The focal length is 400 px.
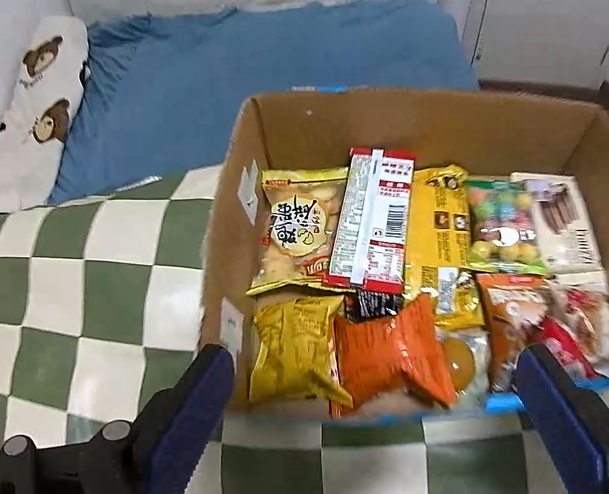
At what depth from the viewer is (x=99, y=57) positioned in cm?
125.0

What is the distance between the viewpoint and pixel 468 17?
4.768 ft

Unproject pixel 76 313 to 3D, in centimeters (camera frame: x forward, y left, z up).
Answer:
(34.7, 22.9, -6.5)

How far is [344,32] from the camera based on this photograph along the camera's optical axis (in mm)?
1169

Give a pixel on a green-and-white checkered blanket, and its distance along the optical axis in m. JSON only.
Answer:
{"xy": [65, 290], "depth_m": 0.354}

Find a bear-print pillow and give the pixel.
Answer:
(38, 100)

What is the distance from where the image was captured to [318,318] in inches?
11.59

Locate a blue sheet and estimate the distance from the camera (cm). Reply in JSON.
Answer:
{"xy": [267, 69], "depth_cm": 110.5}

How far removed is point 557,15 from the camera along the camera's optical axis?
4.442 feet

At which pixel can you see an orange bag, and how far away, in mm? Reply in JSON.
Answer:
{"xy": [396, 355], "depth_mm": 262}

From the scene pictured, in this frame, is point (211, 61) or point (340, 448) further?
point (211, 61)

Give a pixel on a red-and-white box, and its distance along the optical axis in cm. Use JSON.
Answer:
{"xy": [374, 218], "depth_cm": 32.5}

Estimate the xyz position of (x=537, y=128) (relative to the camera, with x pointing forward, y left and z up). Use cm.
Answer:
(32.1, -21.8, 11.5)

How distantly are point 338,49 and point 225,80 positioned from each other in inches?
14.13

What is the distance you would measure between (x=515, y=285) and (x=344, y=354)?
0.503ft

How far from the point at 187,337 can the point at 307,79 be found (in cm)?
92.0

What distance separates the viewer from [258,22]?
1261 mm

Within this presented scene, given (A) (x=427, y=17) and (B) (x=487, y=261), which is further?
(A) (x=427, y=17)

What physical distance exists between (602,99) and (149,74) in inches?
87.08

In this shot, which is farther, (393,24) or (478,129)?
(393,24)

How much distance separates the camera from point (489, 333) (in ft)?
0.987

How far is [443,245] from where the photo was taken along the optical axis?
31.8 cm

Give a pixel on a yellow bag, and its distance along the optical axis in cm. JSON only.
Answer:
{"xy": [292, 347], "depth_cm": 28.5}
